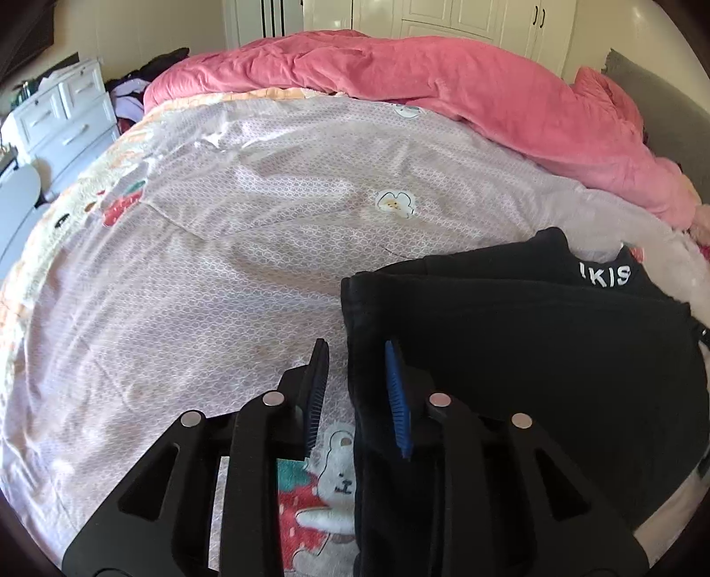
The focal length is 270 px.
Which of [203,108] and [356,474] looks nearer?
[356,474]

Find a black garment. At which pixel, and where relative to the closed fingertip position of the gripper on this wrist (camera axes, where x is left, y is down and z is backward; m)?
(532, 355), offset (-0.098, 0.005, 0.006)

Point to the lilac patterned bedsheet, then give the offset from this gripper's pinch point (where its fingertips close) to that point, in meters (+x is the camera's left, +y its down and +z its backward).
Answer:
[221,266], offset (0.083, -0.045, -0.025)

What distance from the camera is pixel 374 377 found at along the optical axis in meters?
0.110

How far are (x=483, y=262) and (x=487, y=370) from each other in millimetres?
75

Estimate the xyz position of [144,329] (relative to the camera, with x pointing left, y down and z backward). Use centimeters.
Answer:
(13.0, 2.9, -13.0)

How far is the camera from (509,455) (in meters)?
0.053

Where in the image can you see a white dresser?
(61, 116)

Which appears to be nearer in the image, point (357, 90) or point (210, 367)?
point (210, 367)

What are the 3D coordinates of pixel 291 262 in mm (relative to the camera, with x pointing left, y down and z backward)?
(39, -13, -164)

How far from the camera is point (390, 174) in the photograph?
0.737ft

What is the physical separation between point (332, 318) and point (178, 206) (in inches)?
6.64

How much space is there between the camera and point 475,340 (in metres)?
0.125

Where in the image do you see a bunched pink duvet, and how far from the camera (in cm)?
(422, 89), 32.7 cm

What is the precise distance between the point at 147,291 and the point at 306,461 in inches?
5.70

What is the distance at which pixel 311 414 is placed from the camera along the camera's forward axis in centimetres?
8.0

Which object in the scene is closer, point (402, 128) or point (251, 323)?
point (251, 323)

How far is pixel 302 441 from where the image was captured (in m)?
0.066

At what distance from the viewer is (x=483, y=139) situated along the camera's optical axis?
29.2 cm

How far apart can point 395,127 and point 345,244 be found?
18.8 centimetres

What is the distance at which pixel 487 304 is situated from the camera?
0.438 ft
